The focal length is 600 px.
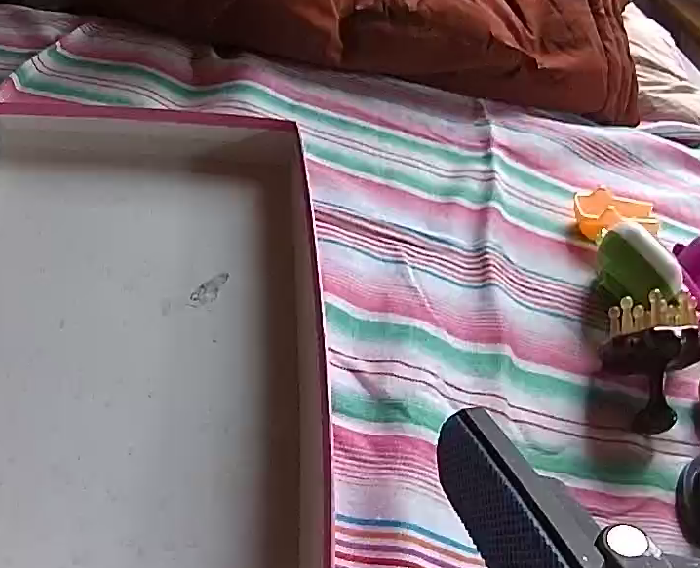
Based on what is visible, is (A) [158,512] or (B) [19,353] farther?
(B) [19,353]

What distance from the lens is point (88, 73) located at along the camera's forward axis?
15.63 inches

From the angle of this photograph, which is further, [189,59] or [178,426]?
[189,59]

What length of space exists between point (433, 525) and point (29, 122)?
1.004ft

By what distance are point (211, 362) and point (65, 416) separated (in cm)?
6.5

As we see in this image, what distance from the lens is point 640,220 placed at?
0.38 metres

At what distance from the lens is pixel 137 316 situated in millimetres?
253

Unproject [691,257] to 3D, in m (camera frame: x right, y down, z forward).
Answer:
(0.222, -0.011, 0.338)

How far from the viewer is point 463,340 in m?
0.30

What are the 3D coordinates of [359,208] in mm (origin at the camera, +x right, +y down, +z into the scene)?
(6, -43, 349)

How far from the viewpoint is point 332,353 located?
0.27 m

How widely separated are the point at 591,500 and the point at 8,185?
343 mm

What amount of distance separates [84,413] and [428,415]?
0.14m

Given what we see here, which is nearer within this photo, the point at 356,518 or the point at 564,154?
the point at 356,518

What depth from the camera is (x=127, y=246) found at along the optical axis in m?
0.28

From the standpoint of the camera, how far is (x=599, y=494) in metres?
0.25

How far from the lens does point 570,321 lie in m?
0.33

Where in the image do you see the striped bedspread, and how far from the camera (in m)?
(435, 174), 0.399 m
